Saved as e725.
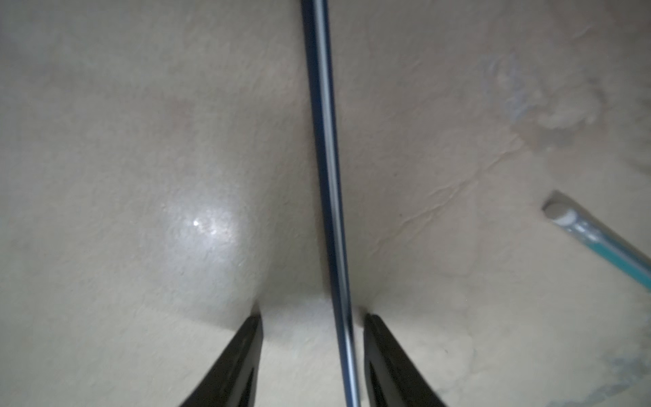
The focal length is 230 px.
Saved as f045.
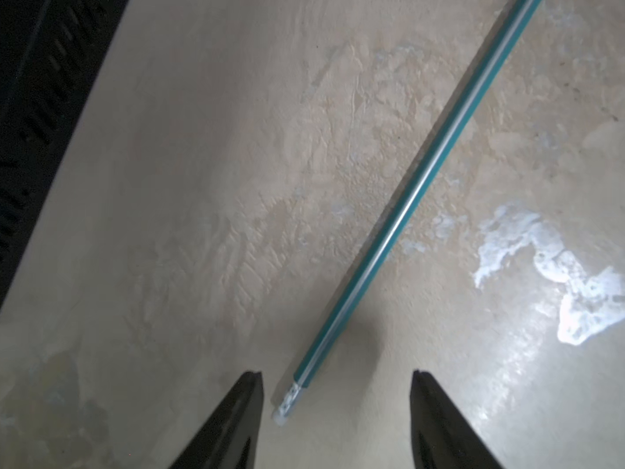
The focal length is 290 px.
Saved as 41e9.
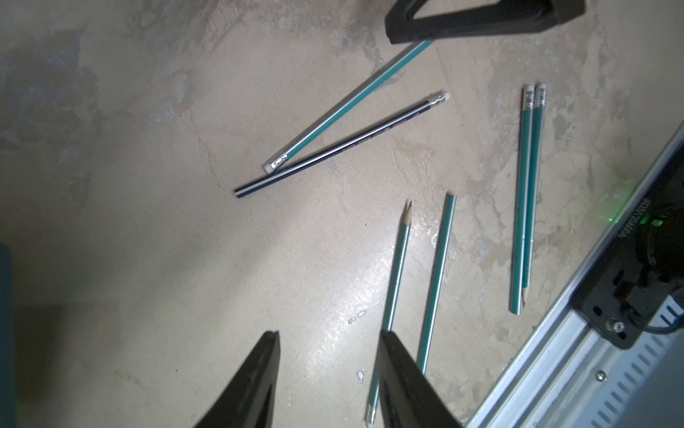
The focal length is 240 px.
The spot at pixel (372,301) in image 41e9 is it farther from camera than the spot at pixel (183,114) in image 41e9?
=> Yes
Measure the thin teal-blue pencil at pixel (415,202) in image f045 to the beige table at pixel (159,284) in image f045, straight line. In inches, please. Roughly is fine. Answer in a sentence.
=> The Euclidean distance from the thin teal-blue pencil at pixel (415,202) in image f045 to the beige table at pixel (159,284) in image f045 measures 4 in.
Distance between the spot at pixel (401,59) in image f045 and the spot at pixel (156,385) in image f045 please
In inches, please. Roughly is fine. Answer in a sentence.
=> The segment joining the spot at pixel (401,59) in image f045 and the spot at pixel (156,385) in image f045 has a length of 6 in.
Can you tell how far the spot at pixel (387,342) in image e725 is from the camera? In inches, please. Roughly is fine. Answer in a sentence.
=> Seen from the camera, the spot at pixel (387,342) in image e725 lies at a depth of 3 in.
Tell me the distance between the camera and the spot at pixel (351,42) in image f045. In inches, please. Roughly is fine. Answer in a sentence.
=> The distance from the camera to the spot at pixel (351,42) in image f045 is 4 in.
